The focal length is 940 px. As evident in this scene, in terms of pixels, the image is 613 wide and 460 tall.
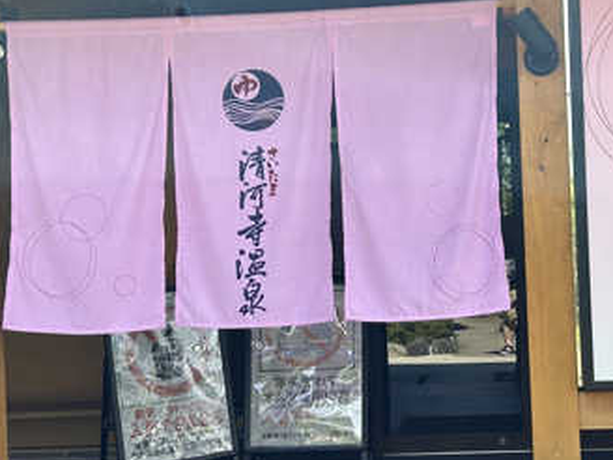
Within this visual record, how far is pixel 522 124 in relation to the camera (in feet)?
15.9

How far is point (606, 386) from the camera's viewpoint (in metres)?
4.73

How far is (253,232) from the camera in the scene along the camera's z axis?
513 cm

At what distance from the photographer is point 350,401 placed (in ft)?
29.1

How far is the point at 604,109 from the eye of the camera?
474cm

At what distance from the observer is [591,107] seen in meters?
4.75

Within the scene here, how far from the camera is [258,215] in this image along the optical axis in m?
5.12

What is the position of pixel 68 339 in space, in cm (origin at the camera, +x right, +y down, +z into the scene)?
(-229, 108, 972)

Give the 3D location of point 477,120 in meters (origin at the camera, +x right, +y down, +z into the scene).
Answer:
(0.90, -0.57, 4.88)

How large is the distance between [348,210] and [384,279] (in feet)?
1.36

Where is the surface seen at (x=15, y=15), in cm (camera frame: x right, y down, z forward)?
(-202, -151, 709)

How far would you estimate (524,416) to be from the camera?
9.26 m

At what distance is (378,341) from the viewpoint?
9.49m

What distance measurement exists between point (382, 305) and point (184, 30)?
6.00 ft
